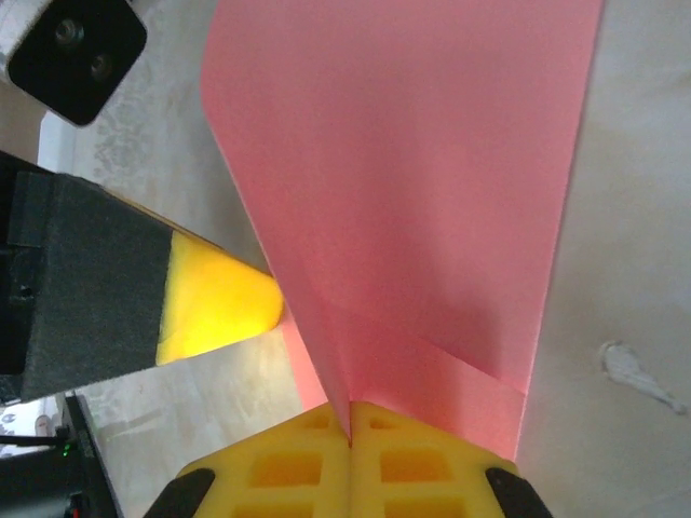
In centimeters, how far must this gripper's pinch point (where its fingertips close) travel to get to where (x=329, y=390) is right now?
1.6

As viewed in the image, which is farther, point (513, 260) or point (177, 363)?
point (177, 363)

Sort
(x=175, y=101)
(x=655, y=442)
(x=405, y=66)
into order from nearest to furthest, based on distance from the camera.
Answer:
(x=655, y=442) → (x=405, y=66) → (x=175, y=101)

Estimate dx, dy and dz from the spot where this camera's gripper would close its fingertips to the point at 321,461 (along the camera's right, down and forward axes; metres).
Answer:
(-0.005, -0.004, -0.026)

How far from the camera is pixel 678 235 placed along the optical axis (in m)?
0.062

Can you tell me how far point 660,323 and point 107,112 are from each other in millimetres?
446

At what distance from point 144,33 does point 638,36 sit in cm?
15.1

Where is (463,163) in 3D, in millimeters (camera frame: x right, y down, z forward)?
(24, -21, 88)

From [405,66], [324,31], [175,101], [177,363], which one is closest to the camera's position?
[405,66]

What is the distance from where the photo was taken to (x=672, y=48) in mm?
63

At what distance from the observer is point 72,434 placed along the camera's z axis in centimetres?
38.0

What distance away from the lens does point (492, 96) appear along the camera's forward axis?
3.28 inches

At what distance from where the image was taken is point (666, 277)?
0.205 feet

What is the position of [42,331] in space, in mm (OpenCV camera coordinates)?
(-73, 16, 101)

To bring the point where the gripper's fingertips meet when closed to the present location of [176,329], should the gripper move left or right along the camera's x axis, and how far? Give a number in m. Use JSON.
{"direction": "left", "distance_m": 0.045}

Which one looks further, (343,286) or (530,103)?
(343,286)

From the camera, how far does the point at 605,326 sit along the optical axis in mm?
68

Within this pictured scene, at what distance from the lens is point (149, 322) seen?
0.108m

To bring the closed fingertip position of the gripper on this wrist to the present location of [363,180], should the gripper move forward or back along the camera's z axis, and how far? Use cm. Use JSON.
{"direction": "forward", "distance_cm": 1.8}

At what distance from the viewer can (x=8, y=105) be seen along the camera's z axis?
0.119 meters

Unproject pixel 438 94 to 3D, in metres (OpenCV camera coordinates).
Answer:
(0.020, -0.037, 0.093)

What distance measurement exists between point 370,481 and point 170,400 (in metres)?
0.189

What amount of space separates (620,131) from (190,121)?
0.202 metres

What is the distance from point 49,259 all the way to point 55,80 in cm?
6.3

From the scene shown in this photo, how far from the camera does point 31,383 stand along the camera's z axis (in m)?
0.101
